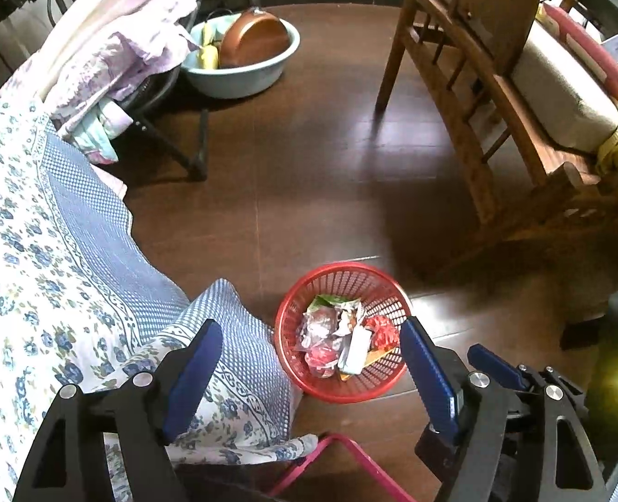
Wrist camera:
Is the point at 224,172 in front of the point at 475,131, as seen from the camera? (Y/N)
N
Is the point at 271,467 in front of the point at 524,381, as seen from the camera? (Y/N)
N
Is the point at 157,79 in front of the point at 189,59, as seen from the camera? (Y/N)
Y
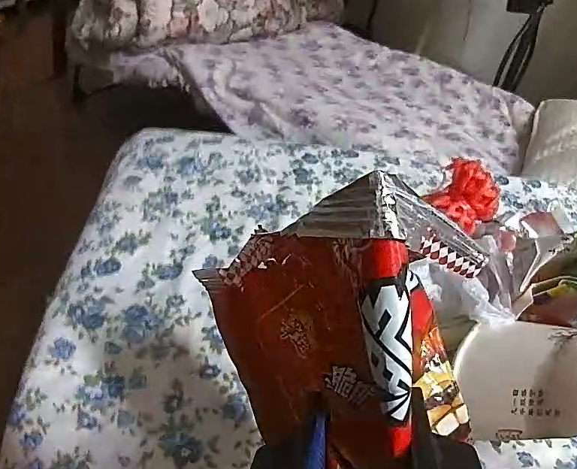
Is the point at 487,345 in front of the point at 217,155, as seen from the camera? (Y/N)
Y
Is the point at 19,43 in front of the point at 203,39, as seen from the camera? (Y/N)
N
Is the point at 80,167 in front of the point at 398,336, as seen from the camera? (Y/N)
N
